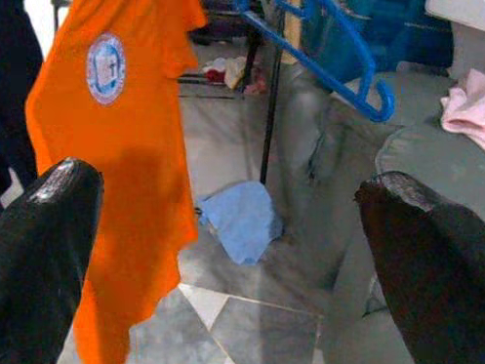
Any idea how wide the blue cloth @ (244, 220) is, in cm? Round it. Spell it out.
seventeen centimetres
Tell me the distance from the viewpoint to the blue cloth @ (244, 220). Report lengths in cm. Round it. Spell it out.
one hundred ten centimetres
